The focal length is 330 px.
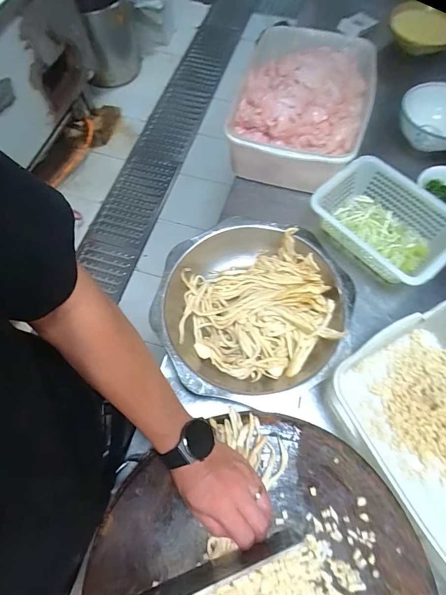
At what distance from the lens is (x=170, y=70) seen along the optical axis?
1.930 meters

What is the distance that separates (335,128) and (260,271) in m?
0.346

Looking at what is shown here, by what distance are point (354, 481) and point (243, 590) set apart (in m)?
0.186

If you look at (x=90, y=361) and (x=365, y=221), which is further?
(x=365, y=221)

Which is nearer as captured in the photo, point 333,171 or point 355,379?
point 355,379

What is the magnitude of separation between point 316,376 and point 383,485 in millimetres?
165

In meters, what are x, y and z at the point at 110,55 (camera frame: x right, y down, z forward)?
(-0.612, -1.314, 1.820)

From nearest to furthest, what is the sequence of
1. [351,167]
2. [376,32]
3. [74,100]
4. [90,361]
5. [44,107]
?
[90,361] → [351,167] → [376,32] → [44,107] → [74,100]

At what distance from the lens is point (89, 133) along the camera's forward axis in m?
1.661

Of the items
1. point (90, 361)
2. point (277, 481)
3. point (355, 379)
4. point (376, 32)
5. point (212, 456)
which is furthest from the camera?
point (376, 32)

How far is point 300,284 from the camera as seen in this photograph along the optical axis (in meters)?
0.596

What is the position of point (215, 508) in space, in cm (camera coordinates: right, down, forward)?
(-0.9, 23.5, 37.4)

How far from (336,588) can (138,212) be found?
1562mm

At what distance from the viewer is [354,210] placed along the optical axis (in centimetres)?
70.8

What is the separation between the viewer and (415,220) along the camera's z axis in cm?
67.4

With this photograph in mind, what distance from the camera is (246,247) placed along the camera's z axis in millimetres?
651

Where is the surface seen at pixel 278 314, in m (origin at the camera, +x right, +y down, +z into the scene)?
(0.095, 0.029, 0.572)

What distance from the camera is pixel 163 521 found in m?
0.431

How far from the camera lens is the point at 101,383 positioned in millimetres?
359

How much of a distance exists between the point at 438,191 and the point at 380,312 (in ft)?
1.022

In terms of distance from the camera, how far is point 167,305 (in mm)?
648

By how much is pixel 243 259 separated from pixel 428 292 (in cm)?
37.5

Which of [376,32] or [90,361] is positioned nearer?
[90,361]
